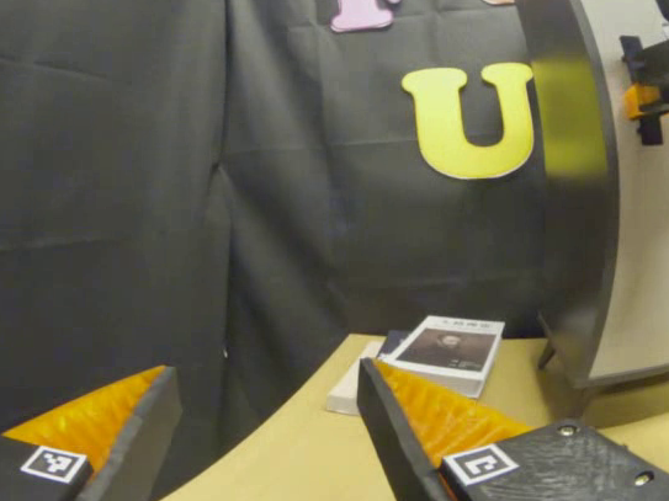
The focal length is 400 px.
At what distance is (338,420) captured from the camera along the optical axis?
0.669 meters

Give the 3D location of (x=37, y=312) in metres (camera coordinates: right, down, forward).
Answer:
(-0.573, 0.170, 0.616)

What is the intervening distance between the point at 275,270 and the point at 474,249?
21.85 inches

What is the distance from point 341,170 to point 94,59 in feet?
2.336

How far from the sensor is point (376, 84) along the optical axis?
99.6 cm

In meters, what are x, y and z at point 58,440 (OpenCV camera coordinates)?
(-0.075, 0.070, 0.083)

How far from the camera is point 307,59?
1.016 m

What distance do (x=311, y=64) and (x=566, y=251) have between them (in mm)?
875

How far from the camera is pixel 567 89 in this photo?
504 millimetres

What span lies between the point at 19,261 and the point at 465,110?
3.691ft

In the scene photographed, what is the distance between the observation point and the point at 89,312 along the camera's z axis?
725 millimetres

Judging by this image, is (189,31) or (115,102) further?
(189,31)

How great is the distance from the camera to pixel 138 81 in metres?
0.780

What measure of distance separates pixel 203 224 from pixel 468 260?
28.15 inches

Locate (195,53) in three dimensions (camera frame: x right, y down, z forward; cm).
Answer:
(-38.5, -63.2, 93.6)

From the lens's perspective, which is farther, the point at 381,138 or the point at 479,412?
the point at 381,138

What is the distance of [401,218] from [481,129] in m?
0.345

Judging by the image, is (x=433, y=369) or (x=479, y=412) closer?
(x=479, y=412)

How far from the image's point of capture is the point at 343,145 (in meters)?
1.034

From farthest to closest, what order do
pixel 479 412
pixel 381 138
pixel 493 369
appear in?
pixel 381 138, pixel 493 369, pixel 479 412

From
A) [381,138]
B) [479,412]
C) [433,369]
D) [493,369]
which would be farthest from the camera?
[381,138]

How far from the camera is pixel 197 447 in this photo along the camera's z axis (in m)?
1.038

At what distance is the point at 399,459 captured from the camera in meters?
0.101
